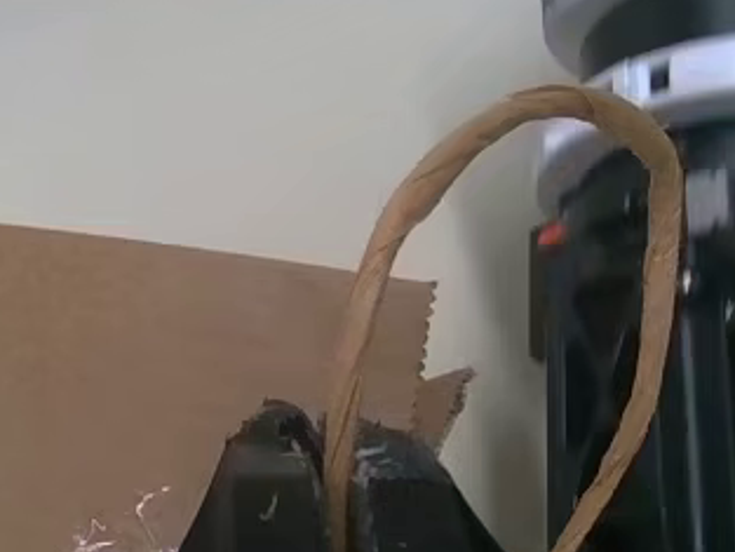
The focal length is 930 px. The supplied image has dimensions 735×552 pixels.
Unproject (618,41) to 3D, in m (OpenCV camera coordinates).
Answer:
(0.042, -0.039, 0.168)

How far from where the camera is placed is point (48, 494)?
0.737 feet

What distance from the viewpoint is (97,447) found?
0.764ft

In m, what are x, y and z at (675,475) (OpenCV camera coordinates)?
(0.038, 0.025, 0.119)

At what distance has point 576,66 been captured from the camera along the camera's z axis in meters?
0.183

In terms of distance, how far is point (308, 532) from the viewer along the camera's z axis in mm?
69

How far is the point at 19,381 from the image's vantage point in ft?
0.843

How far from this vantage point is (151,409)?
23.9cm

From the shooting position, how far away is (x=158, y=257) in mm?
286

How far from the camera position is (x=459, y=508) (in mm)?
73

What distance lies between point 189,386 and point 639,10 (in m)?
0.141

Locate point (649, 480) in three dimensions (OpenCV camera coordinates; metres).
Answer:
(0.035, 0.026, 0.121)

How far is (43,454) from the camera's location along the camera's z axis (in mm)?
235

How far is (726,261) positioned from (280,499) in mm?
88
